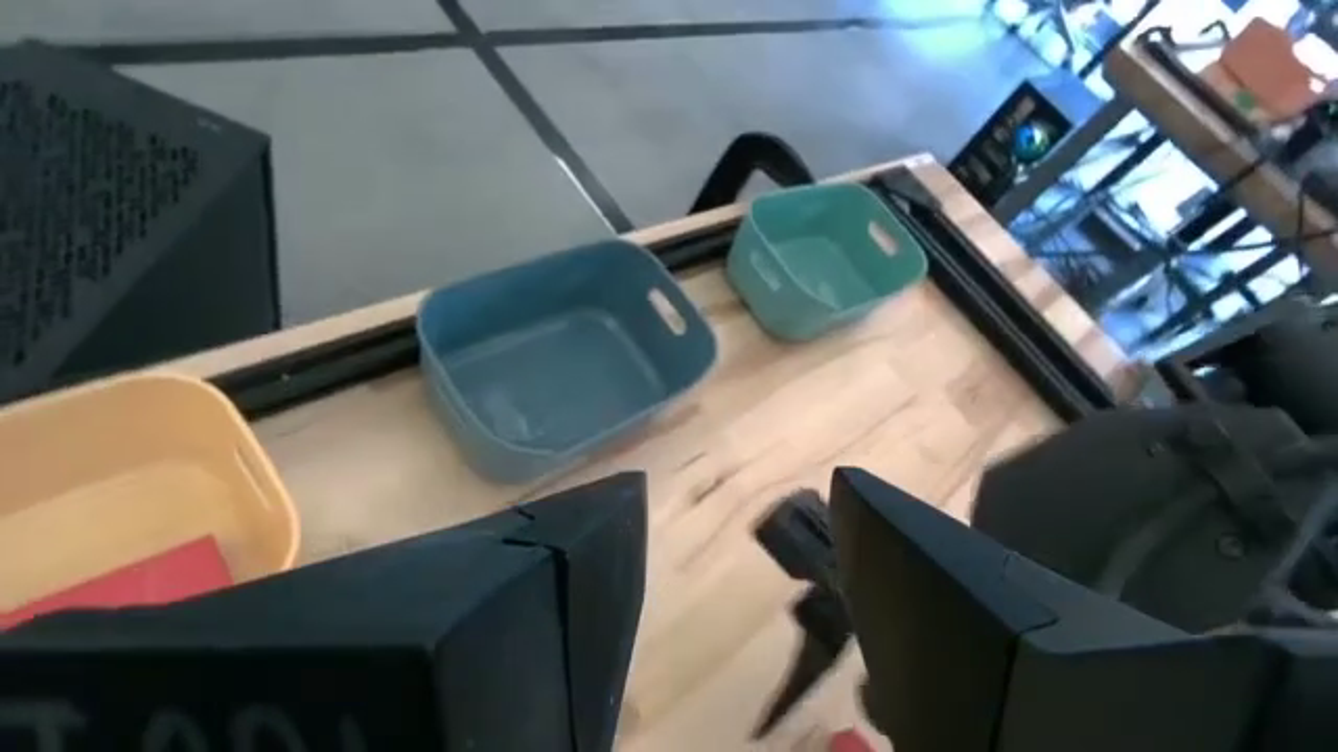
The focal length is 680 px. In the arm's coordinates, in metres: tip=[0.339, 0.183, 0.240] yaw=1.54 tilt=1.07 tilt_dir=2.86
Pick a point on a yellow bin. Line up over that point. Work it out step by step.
Yellow bin: at (126, 471)
Spot straight below the gripper: below the picture
Gap right in the picture: about -0.162 m
Gap up in the picture: about 0.093 m
Picture right, in the arm's axes = (cos(yaw), sin(yaw)) = (cos(1.54), sin(1.54)) = (0.031, 1.000)
Picture up, in the arm's axes = (-sin(yaw), cos(yaw)) = (-1.000, 0.031)
Move = gap right * picture right + gap up * picture up = -0.162 * (0.031, 1.000) + 0.093 * (-1.000, 0.031) = (-0.098, -0.159) m
New position = tip + move = (0.339, 0.183) + (-0.098, -0.159) = (0.241, 0.024) m
Length of the move = sqrt((-0.098)^2 + (-0.159)^2) = 0.187 m
Lined up to begin with (within 0.02 m)? 0.187 >= 0.02, so no
